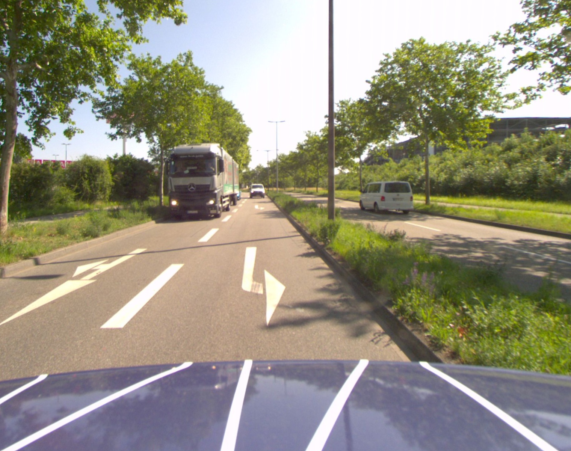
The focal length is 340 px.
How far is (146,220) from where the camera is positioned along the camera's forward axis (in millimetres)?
14116

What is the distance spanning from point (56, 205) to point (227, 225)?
1501cm

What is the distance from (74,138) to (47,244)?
13.7 ft

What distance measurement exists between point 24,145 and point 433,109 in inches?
785

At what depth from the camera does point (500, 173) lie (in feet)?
110

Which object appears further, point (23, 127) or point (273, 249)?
point (23, 127)

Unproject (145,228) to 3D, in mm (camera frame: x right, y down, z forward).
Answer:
(-5774, 132, 13450)

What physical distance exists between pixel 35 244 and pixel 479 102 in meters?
24.5

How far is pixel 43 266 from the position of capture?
7.00 metres

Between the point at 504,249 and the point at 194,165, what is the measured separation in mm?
13857

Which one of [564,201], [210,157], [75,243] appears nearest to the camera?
[75,243]

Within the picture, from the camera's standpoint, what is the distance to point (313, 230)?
1005 centimetres

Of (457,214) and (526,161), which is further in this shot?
(526,161)

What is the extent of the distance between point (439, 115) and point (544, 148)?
2184cm

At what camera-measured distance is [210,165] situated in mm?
16899

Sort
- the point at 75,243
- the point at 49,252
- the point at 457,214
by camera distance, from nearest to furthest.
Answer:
1. the point at 49,252
2. the point at 75,243
3. the point at 457,214

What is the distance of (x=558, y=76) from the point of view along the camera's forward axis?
514 inches

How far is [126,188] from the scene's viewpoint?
33.8 m

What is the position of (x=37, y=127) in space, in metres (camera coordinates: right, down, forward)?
(-8.00, -3.12, 9.89)

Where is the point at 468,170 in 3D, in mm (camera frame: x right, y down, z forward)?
(18579, -5875, 37324)

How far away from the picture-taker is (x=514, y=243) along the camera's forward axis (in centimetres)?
1105

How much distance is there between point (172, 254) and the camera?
860cm

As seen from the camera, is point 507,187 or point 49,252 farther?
point 507,187
